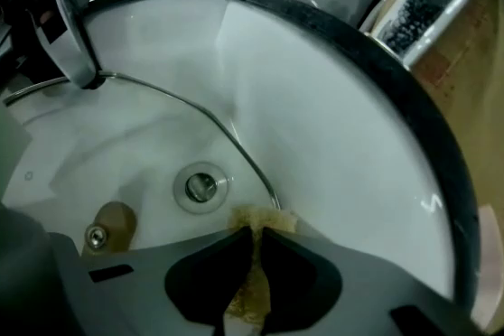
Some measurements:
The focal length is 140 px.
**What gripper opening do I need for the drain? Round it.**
Something like 6 cm.

